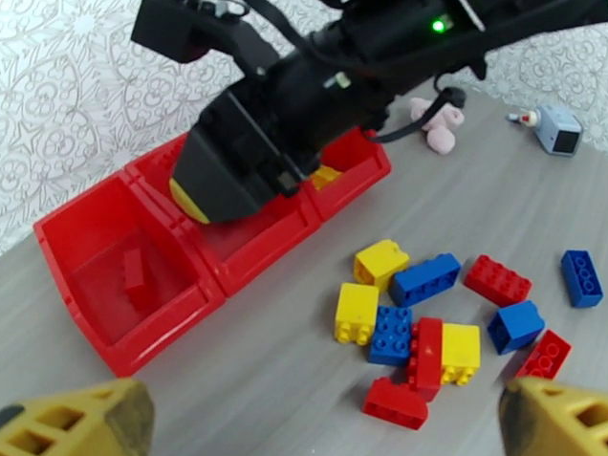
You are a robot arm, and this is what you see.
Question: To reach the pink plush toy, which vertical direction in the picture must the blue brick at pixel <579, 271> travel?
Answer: up

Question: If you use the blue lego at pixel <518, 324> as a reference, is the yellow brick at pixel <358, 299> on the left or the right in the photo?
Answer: left

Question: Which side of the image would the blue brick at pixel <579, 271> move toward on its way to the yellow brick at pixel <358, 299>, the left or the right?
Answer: left

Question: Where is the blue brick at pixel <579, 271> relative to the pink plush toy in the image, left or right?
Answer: right

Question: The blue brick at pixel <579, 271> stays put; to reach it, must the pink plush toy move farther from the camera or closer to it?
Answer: closer

